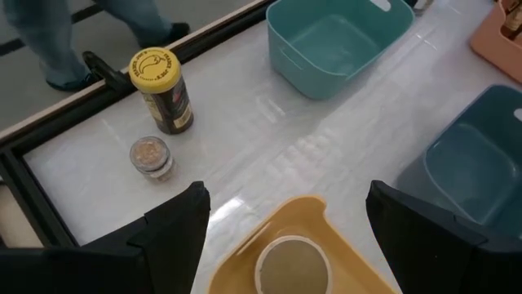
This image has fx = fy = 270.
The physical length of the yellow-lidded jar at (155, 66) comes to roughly 4.3 inches.
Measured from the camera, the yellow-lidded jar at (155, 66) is 10.4 inches away.
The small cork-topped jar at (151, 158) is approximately 1.5 inches in width.
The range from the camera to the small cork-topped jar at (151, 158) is 11.1 inches.
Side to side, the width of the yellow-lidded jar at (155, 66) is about 1.8 inches.
